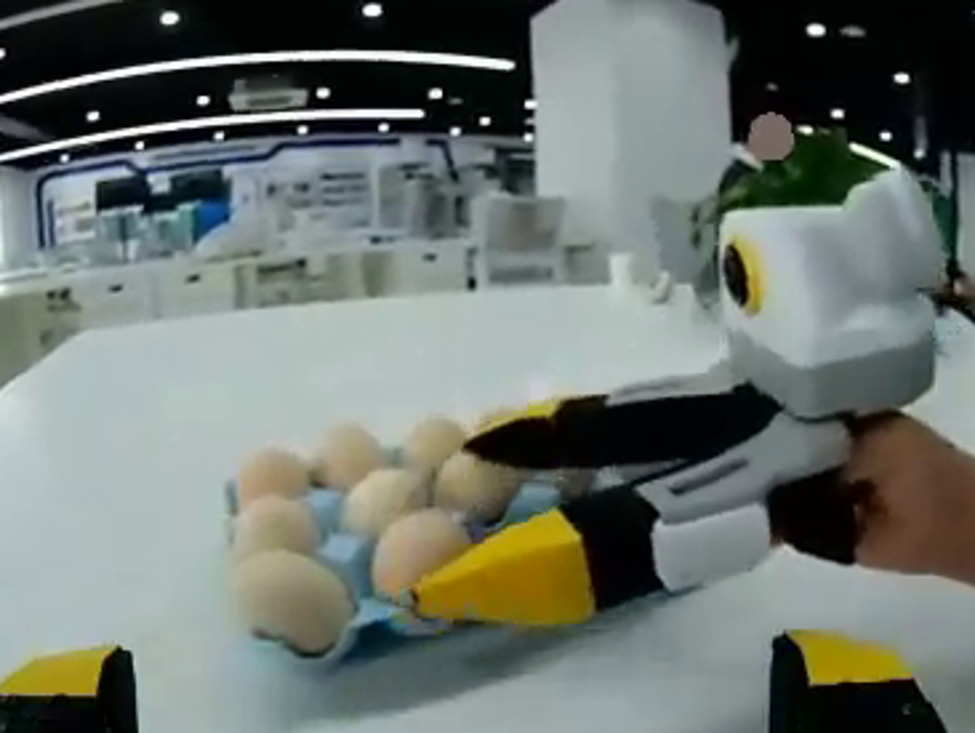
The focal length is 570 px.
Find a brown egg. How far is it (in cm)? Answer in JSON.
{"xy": [352, 454], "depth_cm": 29.8}
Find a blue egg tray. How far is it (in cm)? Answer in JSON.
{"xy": [376, 614], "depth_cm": 19.5}
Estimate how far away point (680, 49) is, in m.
3.18
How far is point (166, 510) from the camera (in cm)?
33.4
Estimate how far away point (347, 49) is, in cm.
483.1
